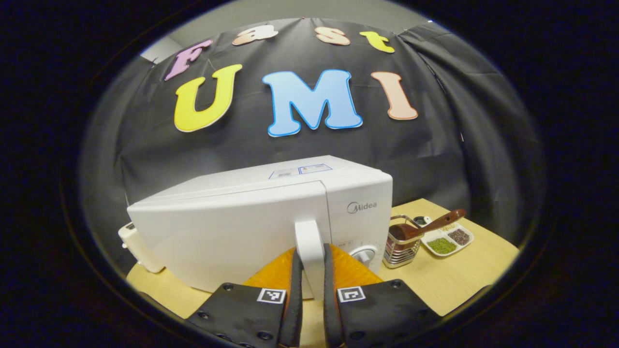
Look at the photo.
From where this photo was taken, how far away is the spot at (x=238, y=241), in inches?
5.6
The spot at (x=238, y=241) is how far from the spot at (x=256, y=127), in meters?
0.465
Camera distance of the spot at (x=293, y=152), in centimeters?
52.3
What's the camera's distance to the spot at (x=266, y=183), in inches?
6.8
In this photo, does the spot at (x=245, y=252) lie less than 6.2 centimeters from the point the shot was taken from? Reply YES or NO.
NO
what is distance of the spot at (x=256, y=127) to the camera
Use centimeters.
49.9
